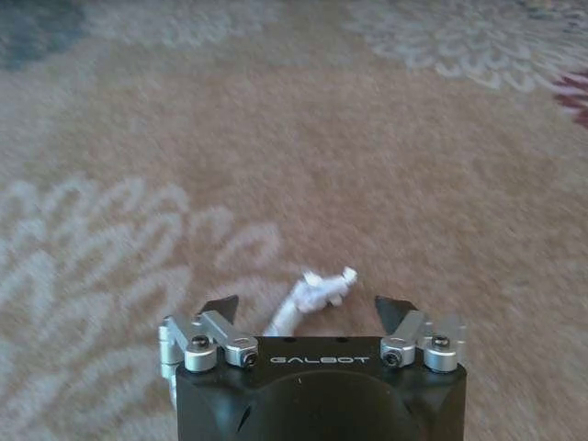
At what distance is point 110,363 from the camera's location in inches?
9.28

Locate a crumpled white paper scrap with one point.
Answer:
(312, 294)

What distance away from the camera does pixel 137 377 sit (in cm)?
23.0
